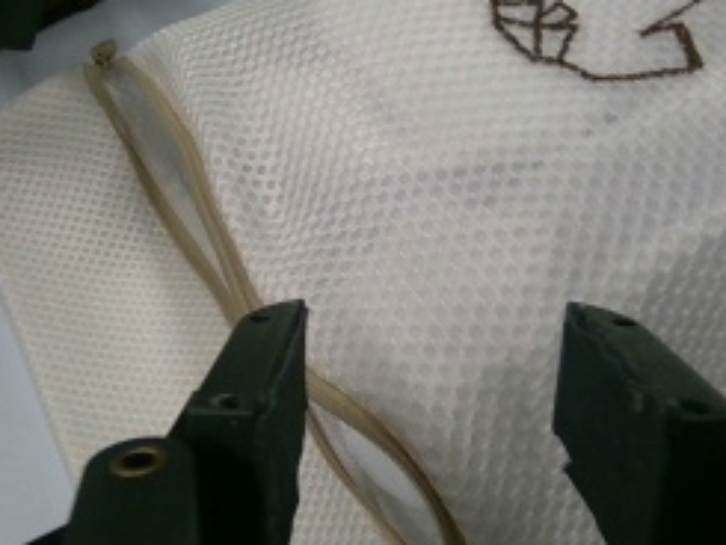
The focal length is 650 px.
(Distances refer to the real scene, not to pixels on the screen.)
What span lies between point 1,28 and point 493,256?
168 mm

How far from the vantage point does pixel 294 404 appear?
8.8 centimetres

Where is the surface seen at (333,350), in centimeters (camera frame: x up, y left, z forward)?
(-1.9, 0.7, 15.1)

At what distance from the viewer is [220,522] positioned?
0.071 metres

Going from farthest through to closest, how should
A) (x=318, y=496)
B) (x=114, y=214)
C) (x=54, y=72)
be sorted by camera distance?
1. (x=54, y=72)
2. (x=114, y=214)
3. (x=318, y=496)

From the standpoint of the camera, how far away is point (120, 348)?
0.233 meters

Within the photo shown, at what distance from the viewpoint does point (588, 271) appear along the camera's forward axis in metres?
0.132

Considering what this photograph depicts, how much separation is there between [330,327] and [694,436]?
9.7cm

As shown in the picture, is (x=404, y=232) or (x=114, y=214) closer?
(x=404, y=232)

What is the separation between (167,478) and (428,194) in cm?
10.4

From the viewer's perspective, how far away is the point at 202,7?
351mm

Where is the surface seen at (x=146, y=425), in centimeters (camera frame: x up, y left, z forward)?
(-5.1, 7.2, 21.4)

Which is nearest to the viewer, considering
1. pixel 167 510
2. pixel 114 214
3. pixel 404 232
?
pixel 167 510

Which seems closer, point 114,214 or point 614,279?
point 614,279

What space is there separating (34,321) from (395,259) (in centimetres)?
16.5

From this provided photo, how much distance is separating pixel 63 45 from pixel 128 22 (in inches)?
1.45

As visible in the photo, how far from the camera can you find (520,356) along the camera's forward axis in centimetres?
13.2

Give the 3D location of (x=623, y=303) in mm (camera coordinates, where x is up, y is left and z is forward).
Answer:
(-6, -51, 126)

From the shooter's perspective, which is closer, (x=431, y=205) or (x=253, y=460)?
(x=253, y=460)

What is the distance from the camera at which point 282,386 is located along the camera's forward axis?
0.080m

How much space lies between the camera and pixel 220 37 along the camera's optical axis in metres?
0.210

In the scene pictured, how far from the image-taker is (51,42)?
35.3 centimetres

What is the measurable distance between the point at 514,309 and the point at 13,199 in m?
0.226
